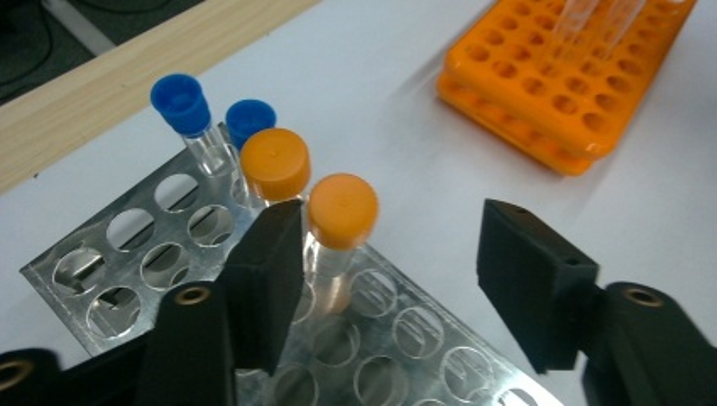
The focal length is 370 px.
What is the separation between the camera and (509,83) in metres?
0.242

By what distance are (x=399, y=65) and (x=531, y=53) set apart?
4.02 inches

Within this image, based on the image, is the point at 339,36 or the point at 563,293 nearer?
the point at 563,293

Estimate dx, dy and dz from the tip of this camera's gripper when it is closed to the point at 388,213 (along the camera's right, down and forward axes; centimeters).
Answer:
(1.0, 0.0, 13.3)

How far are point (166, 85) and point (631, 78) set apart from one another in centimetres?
29.1

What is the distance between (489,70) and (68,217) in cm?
28.8

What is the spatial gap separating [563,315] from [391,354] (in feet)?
0.265

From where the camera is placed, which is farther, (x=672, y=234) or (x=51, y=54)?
(x=51, y=54)

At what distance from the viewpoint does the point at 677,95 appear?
317 millimetres

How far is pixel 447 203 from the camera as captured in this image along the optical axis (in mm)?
254

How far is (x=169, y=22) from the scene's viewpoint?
1.123 ft

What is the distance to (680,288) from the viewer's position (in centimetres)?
24.0

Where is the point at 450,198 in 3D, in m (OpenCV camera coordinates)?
(0.064, -0.003, 0.256)

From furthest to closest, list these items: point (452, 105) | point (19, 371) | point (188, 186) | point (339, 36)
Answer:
point (339, 36) → point (452, 105) → point (188, 186) → point (19, 371)

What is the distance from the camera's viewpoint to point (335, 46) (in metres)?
0.314

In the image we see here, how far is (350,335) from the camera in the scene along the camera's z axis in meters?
0.141

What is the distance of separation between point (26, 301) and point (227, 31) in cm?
26.5

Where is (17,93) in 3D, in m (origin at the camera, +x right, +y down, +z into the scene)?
(-1.011, -0.324, 1.082)

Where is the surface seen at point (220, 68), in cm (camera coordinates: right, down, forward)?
(-11.1, -10.8, 29.3)

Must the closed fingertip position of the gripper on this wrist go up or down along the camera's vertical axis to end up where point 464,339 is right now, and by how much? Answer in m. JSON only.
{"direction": "down", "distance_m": 0.046}

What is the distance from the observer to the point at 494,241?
95 millimetres

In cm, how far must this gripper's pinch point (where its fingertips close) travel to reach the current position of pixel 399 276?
4.8

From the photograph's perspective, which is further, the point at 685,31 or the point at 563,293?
the point at 685,31

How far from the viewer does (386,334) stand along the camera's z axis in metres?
0.143

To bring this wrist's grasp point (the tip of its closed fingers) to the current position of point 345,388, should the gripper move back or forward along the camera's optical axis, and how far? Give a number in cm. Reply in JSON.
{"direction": "forward", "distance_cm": 1.9}

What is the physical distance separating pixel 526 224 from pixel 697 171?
298 millimetres

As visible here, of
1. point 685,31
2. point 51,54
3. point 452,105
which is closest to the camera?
point 452,105
